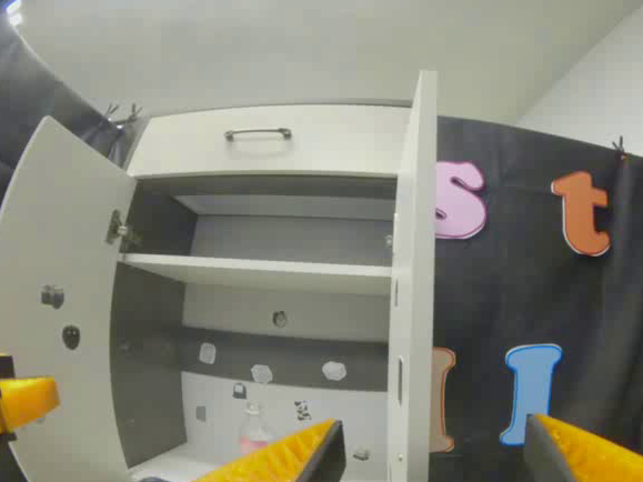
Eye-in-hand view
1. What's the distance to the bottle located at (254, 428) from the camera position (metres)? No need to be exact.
0.71 m.
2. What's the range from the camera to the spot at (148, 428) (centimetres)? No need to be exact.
59 cm.
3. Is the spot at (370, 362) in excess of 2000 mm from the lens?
No.
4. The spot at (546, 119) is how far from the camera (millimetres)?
1596 mm.
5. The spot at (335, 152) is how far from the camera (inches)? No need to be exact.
21 in.
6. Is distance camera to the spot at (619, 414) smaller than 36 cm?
No.
